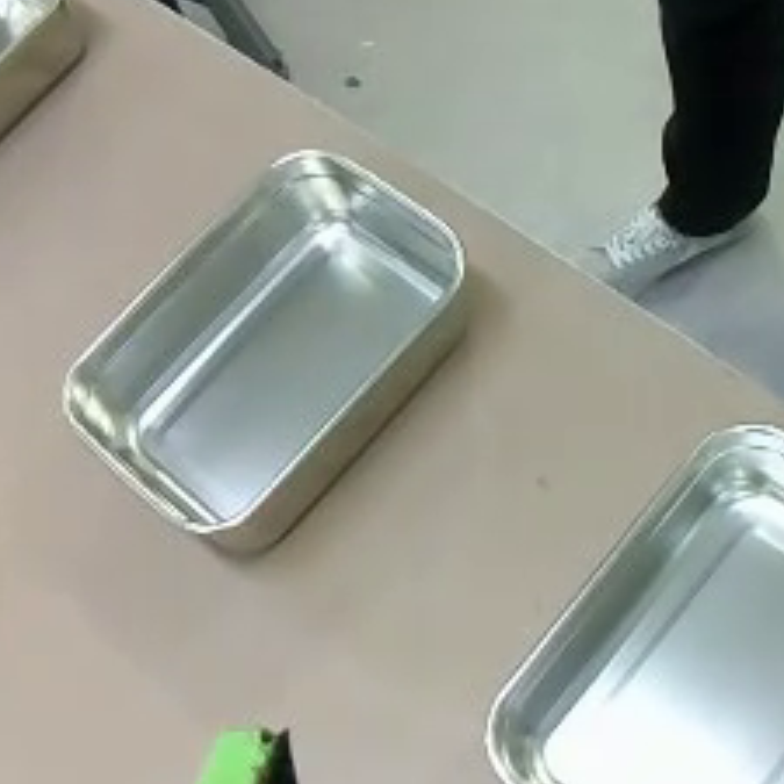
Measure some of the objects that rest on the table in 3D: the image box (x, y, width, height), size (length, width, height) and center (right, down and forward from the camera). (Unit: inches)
1. rectangular metal tray: [63, 153, 404, 398]; [7.6, 5.8, 2.1]; [-2.1, -0.8, 24.0] in

